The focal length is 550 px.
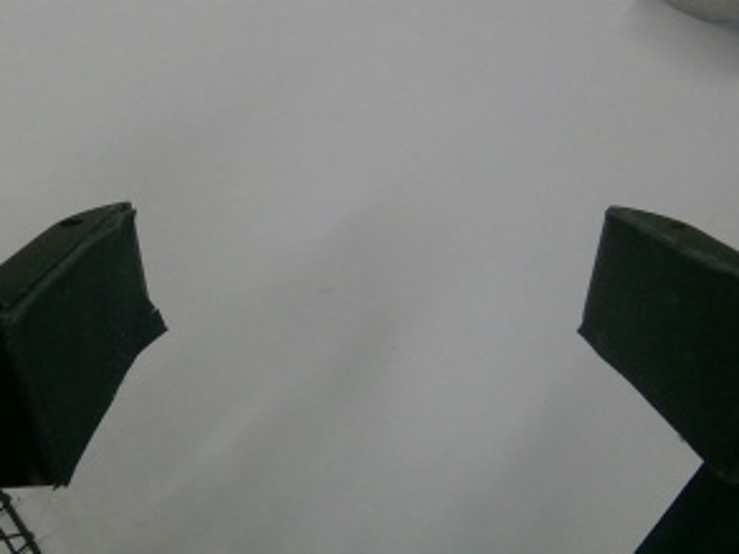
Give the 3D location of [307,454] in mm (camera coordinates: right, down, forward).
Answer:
(-19, 55, 168)

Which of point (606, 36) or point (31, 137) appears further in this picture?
point (606, 36)

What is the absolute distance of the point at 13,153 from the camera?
0.625 feet

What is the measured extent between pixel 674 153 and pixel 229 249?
19.4 cm

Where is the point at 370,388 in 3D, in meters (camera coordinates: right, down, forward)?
(0.000, 0.037, 0.181)

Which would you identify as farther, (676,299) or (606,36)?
(606,36)

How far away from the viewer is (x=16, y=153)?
0.191 meters

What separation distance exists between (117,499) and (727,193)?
0.262 m

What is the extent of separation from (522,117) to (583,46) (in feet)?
0.185

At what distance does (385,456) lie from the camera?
173 millimetres

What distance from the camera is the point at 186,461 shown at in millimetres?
161

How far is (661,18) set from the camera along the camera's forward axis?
27.8 centimetres

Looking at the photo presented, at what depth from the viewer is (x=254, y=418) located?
170 mm

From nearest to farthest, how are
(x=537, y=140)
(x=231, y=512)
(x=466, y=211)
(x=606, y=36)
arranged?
(x=231, y=512)
(x=466, y=211)
(x=537, y=140)
(x=606, y=36)

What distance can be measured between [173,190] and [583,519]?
17.7 centimetres

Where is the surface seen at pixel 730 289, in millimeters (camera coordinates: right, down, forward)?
(48, 2, 75)

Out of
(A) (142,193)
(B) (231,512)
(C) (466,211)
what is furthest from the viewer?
(C) (466,211)

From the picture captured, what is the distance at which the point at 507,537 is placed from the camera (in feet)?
0.556

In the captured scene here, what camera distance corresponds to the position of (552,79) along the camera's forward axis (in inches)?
9.83

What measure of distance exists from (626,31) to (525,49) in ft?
0.183

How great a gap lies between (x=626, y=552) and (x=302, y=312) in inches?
5.03

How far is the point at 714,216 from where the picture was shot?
9.28 inches
